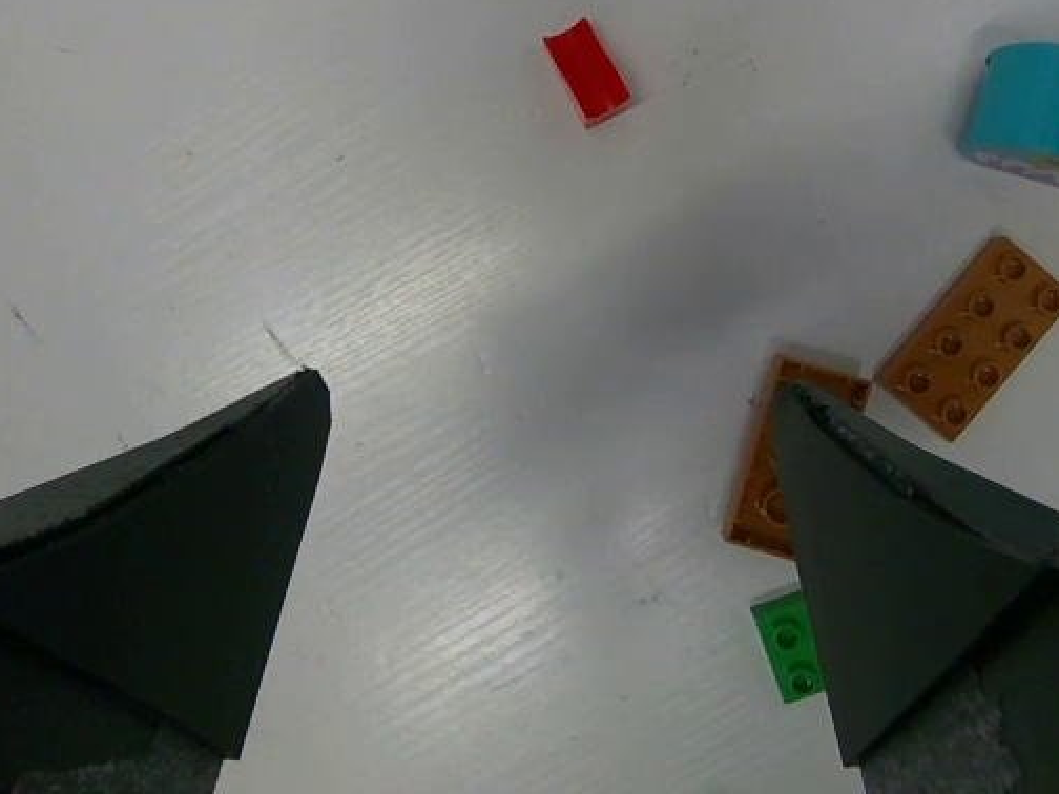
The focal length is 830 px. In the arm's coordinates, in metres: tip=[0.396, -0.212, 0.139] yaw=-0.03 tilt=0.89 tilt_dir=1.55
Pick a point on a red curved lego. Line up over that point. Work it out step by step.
Red curved lego: pixel (593, 80)
Where the gripper would land: (565, 352)
Error right in the picture ≈ 0.007 m
Error up in the picture ≈ 0.088 m
Picture right, in the arm's axes = (cos(yaw), sin(yaw)) = (cos(-0.03), sin(-0.03)) = (1.000, -0.030)
Picture up, in the arm's axes = (-sin(yaw), cos(yaw)) = (0.030, 1.000)
Move = error right × picture right + error up × picture up = 0.007 × (1.000, -0.030) + 0.088 × (0.030, 1.000) = (0.010, 0.088) m
Target = tip + move = (0.396, -0.212) + (0.010, 0.088) = (0.406, -0.124) m
Distance to move = √(0.010² + 0.088²) = 0.089 m
Lined up before moving (within 0.02 m)? 0.089 ≥ 0.02, so no
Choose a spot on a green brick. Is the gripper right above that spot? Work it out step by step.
Green brick: pixel (780, 620)
Where the gripper would land: (565, 352)
Error right in the picture ≈ 0.073 m
Error up in the picture ≈ -0.088 m
Picture right, in the arm's axes = (cos(yaw), sin(yaw)) = (cos(-0.03), sin(-0.03)) = (1.000, -0.030)
Picture up, in the arm's axes = (-sin(yaw), cos(yaw)) = (0.030, 1.000)
Move = error right × picture right + error up × picture up = 0.073 × (1.000, -0.030) + (-0.088) × (0.030, 1.000) = (0.070, -0.090) m
Target = tip + move = (0.396, -0.212) + (0.070, -0.090) = (0.466, -0.302) m
Distance to move = √(0.070² + (-0.090)²) = 0.114 m
Lined up (within 0.02 m)? 0.114 ≥ 0.02, so no
